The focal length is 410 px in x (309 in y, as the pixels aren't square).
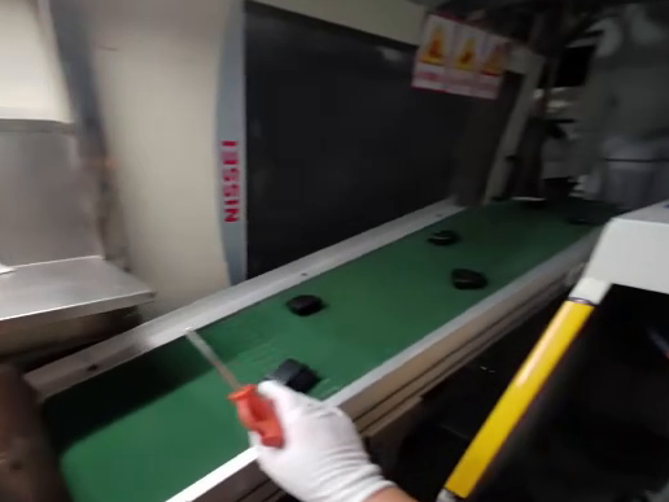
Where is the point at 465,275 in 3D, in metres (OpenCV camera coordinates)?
(0.215, 0.057, 0.713)

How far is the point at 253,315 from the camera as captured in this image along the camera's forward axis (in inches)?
26.47

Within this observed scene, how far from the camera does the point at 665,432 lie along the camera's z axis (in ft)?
2.732

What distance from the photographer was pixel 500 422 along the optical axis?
539mm

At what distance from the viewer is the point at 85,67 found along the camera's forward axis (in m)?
0.582

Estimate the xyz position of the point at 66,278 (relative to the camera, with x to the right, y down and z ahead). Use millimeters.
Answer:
(-362, 48, 521)

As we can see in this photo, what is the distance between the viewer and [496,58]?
4.192 ft

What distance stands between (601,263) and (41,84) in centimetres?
75.0

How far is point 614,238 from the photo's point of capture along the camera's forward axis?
55.4 centimetres

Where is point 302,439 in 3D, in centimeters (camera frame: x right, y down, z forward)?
(-2.6, 20.5, 31.1)

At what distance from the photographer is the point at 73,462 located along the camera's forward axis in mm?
422

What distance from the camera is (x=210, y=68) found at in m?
0.680

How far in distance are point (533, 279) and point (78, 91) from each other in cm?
75.9

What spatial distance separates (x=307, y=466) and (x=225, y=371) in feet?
0.394

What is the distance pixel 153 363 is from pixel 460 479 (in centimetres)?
52.4

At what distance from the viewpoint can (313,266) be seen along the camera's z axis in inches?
33.74

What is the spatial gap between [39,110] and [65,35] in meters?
0.173
